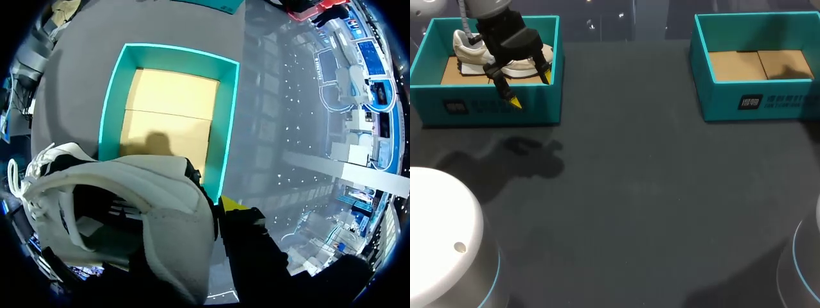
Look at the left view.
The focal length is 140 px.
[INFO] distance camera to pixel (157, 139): 39.4 centimetres
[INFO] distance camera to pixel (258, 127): 48.8 centimetres
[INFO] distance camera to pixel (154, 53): 26.7 centimetres
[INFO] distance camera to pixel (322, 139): 63.6 centimetres
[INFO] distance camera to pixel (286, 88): 51.1 centimetres
